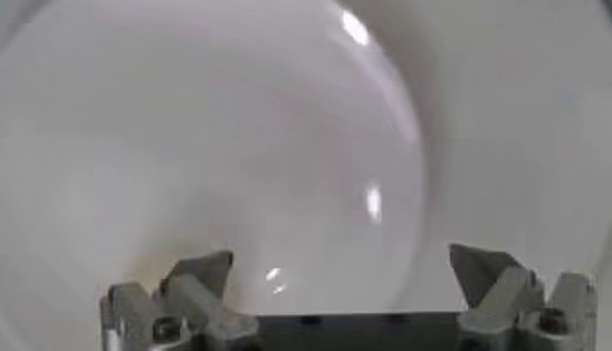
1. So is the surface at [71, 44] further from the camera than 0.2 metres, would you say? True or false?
True
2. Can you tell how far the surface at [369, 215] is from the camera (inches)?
About 17.9 inches
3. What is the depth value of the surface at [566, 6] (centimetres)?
About 47.6 centimetres
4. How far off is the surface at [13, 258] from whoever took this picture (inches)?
About 16.3 inches
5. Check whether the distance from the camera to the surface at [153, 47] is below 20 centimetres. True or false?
False
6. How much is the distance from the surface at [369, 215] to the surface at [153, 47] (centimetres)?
About 20.0 centimetres
